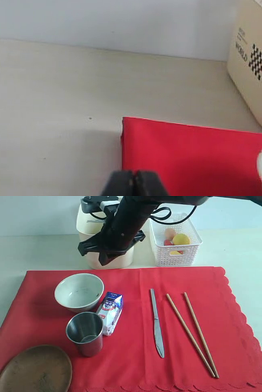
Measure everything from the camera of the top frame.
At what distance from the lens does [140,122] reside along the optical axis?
0.463 metres

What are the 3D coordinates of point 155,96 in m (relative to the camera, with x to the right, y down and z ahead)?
(0.035, -0.002, 0.569)

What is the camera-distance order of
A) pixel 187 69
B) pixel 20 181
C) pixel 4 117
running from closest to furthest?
pixel 20 181, pixel 4 117, pixel 187 69

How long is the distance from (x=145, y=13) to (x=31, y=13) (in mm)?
191

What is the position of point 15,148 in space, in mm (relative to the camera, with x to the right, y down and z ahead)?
(-126, 55, 434)

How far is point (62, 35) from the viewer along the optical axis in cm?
68.4

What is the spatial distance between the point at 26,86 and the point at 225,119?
0.279 m

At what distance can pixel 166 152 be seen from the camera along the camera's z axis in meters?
0.426

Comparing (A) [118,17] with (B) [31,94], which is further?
(A) [118,17]

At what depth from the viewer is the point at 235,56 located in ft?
2.039

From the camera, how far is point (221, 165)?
42.1cm

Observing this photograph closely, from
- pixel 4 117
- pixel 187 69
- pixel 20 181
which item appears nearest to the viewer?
pixel 20 181

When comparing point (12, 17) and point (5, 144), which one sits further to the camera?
point (12, 17)

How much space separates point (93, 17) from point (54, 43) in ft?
0.276

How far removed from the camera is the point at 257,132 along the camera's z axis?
1.679 ft

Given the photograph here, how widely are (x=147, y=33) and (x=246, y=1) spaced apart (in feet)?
0.593

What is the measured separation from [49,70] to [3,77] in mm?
68

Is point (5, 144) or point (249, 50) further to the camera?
point (249, 50)

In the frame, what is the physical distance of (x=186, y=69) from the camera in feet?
2.163

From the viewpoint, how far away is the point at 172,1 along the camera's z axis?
0.650 m

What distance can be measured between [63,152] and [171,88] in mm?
224

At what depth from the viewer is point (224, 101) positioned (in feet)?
1.896

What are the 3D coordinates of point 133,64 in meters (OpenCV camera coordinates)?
(0.004, -0.056, 0.657)
